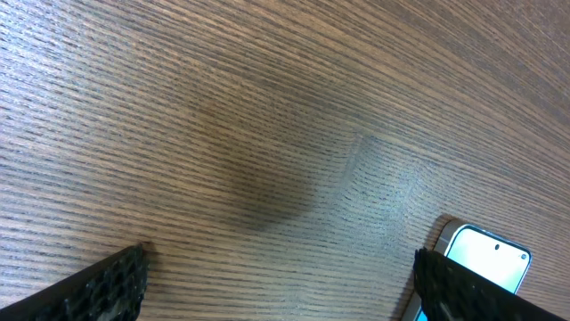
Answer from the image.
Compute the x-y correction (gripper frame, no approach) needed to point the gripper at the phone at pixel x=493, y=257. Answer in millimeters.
right: 116 mm and down: 45 mm

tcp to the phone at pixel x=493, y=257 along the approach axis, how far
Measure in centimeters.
4.8 cm

